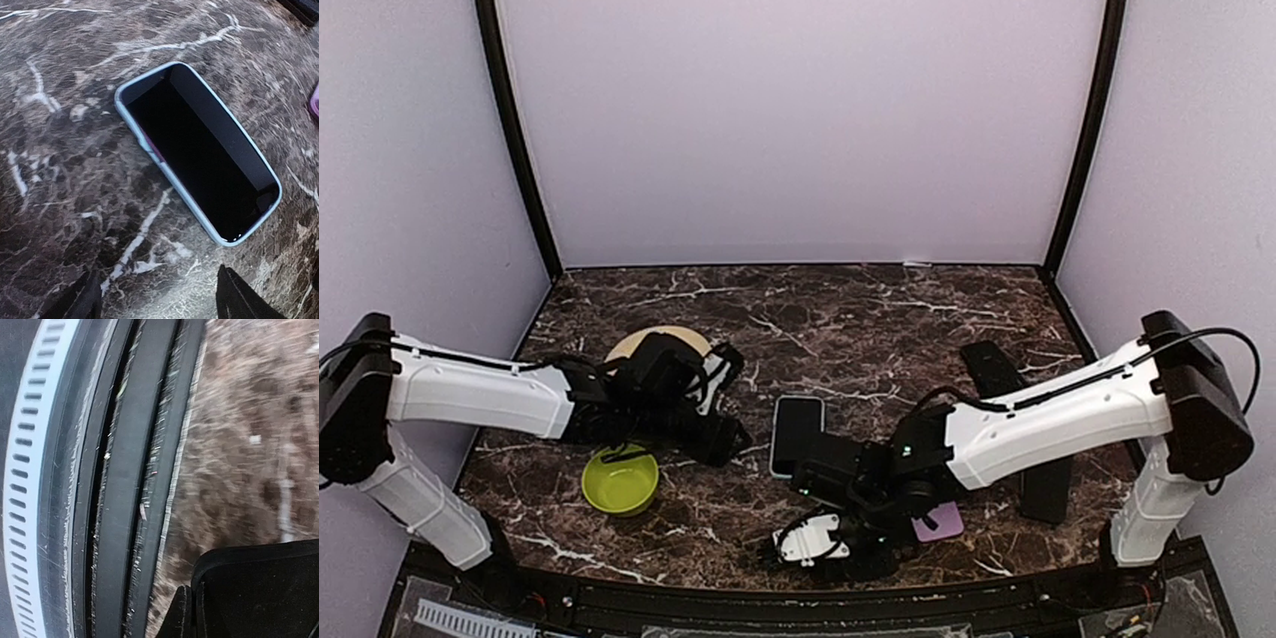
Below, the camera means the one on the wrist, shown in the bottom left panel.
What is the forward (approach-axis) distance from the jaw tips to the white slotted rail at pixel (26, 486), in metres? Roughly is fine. 0.05 m.
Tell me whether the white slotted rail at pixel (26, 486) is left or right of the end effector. Left.
